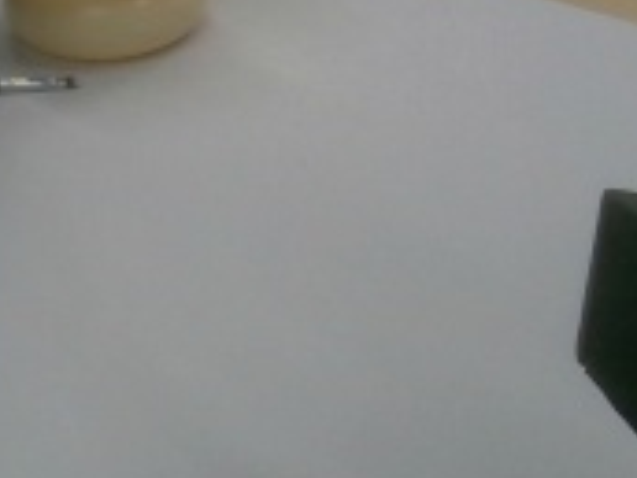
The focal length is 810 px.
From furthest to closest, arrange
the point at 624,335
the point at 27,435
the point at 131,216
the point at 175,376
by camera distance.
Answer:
the point at 131,216, the point at 175,376, the point at 27,435, the point at 624,335

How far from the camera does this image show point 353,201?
11.90 inches

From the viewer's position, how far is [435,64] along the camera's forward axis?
0.384 m

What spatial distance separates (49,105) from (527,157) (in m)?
0.201

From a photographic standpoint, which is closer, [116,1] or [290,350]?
[290,350]

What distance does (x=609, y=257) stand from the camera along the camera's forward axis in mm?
108

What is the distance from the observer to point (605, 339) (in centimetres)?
11.1

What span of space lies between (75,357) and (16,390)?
0.020 meters

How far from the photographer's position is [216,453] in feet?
0.716

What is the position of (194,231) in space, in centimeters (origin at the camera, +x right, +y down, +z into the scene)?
(-4.5, -0.3, 28.4)

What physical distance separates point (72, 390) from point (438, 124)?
0.192 metres

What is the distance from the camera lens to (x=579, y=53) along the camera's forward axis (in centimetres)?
40.0

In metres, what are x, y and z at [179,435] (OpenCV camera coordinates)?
(-0.038, 0.053, 0.221)

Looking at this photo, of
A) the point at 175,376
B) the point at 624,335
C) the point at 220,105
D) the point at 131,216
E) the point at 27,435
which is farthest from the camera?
the point at 220,105

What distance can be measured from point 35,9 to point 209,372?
0.695 ft

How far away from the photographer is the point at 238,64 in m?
0.375

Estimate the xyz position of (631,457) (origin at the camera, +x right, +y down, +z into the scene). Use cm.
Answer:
(8.0, 5.6, 22.9)

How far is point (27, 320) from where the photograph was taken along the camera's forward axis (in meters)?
0.246

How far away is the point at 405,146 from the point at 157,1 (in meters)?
0.134

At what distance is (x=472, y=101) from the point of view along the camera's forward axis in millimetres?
361

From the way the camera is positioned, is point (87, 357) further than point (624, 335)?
Yes

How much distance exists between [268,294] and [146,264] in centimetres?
4.3

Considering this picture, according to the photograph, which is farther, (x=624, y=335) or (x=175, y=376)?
(x=175, y=376)
